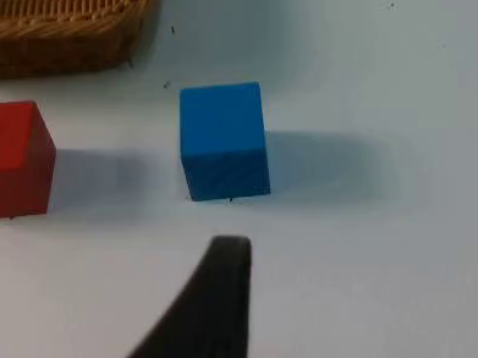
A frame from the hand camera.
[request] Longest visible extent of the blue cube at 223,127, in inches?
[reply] 2.7 in
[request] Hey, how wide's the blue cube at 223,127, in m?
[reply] 0.049 m
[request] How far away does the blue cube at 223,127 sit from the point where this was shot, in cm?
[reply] 42.9 cm
